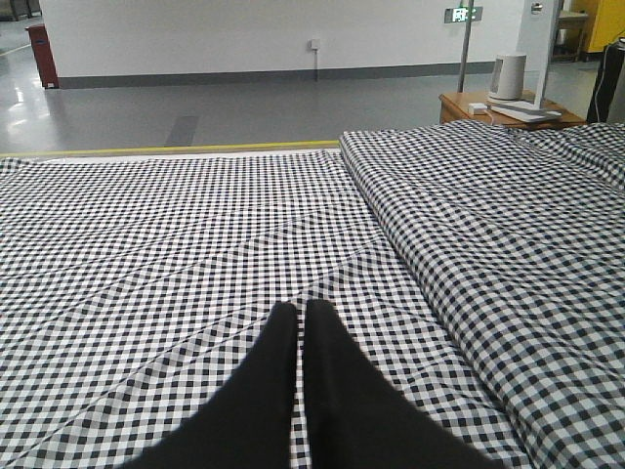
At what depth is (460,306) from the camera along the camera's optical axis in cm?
72.6

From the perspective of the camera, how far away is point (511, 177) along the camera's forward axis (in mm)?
1091

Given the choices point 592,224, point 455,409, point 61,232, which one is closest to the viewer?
point 455,409

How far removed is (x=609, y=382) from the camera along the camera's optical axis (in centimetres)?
55.8

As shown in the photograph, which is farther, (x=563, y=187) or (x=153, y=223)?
(x=153, y=223)

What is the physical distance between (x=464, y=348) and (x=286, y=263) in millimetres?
382

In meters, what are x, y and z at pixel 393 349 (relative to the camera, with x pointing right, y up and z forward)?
(0.140, -0.206, 0.735)

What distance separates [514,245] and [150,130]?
10.258 feet

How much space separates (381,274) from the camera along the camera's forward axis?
0.909 metres

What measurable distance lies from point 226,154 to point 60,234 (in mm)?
581

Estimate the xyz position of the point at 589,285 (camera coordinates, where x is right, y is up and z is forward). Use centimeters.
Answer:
(42.2, -10.6, 71.3)

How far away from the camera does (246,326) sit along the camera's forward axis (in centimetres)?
78.9

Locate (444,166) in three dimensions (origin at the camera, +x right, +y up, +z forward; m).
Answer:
(0.350, 0.115, 1.178)

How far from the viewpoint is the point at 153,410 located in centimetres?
64.4

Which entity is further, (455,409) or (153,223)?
(153,223)

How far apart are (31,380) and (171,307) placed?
228 millimetres

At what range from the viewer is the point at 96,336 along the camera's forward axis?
30.65 inches

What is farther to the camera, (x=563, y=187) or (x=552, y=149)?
(x=552, y=149)

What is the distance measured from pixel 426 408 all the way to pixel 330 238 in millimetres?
457

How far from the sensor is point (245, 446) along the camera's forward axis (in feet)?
0.202

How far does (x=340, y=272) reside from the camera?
91.2cm

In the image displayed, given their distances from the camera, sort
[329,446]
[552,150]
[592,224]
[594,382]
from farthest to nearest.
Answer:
1. [552,150]
2. [592,224]
3. [594,382]
4. [329,446]

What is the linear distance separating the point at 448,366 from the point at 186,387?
0.372 metres
